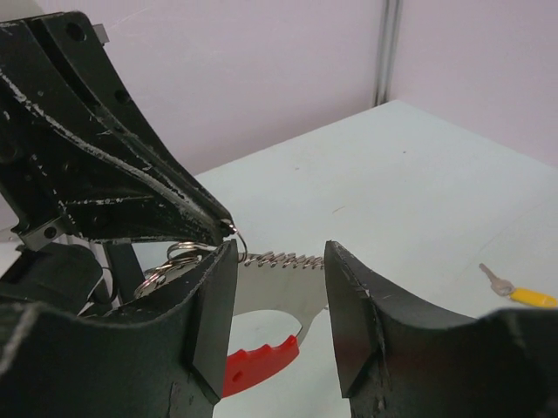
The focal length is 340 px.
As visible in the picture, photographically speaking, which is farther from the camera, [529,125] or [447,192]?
[529,125]

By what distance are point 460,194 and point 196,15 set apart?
1.746 feet

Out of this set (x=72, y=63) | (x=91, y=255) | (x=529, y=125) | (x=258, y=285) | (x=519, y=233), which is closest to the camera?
(x=72, y=63)

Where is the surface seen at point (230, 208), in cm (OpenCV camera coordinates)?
(-8.9, -0.4, 58.2)

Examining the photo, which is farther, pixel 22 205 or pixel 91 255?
pixel 91 255

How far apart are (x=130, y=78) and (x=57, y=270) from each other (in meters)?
0.364

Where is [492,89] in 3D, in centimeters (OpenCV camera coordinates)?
(39.9, -23.2, 64.3)

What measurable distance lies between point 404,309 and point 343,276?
1.14 inches

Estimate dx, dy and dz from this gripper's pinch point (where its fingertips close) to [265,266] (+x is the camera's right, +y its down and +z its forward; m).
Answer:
(-0.008, 0.013, 0.035)

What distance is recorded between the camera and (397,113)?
0.792 metres

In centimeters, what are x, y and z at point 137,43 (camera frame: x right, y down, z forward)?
(-23.3, -26.7, 53.9)

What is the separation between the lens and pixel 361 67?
0.796 meters

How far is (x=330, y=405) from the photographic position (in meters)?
0.341

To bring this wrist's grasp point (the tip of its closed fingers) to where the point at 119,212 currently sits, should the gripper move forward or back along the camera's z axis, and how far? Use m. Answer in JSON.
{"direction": "forward", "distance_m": 0.028}

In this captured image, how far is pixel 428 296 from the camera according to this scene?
1.398 feet

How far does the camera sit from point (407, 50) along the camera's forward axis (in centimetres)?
76.7

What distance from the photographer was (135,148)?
15.5cm

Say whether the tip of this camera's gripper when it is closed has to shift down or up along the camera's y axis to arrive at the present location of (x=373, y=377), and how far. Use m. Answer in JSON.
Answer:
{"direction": "down", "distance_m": 0.018}

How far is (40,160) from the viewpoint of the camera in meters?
0.159

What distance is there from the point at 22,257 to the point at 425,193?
1.832 ft

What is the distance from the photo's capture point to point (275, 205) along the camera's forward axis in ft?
1.902

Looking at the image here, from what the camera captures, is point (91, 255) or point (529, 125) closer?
point (91, 255)

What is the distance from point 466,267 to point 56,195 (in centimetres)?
46.6

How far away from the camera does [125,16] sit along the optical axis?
0.512 meters

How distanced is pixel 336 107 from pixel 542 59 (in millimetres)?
400

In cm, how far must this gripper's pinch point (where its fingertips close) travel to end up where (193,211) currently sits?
4.3

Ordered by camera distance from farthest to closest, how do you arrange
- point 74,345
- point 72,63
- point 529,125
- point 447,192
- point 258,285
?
point 529,125, point 447,192, point 258,285, point 72,63, point 74,345
